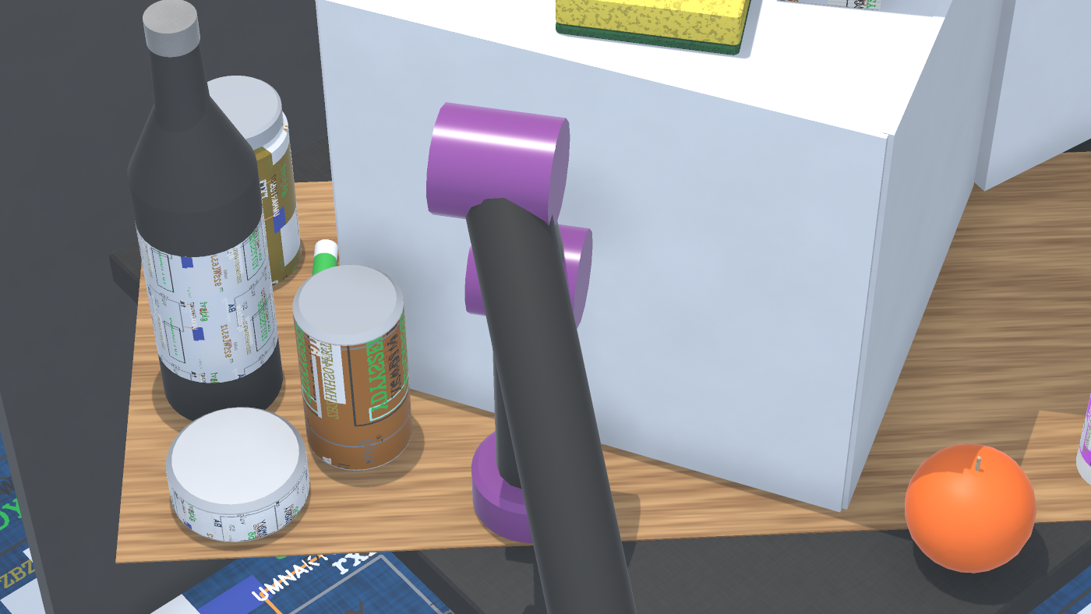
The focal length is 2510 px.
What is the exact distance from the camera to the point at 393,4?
4.550 ft

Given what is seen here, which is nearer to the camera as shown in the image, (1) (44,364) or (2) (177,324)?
(2) (177,324)

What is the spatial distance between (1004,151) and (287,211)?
48.7cm

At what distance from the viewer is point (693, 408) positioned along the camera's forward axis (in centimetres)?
151.4

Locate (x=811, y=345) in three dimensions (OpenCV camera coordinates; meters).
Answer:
(0.152, 0.022, 1.437)

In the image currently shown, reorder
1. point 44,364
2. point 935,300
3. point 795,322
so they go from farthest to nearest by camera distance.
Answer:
1. point 44,364
2. point 935,300
3. point 795,322

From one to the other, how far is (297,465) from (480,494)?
0.112 metres

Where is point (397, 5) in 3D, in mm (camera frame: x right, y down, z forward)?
(-82, -166, 1386)

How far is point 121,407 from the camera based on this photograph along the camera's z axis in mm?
2145

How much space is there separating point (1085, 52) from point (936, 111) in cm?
28.5

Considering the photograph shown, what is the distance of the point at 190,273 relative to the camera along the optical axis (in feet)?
4.866

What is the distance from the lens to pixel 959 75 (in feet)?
4.923

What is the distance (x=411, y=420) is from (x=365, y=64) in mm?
256

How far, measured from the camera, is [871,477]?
5.081 feet

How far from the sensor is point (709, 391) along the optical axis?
1.497 metres

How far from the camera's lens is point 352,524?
1.525 m

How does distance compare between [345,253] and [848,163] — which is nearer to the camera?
[848,163]

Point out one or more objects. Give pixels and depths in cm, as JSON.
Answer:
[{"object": "can", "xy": [238, 474], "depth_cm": 150.8}]
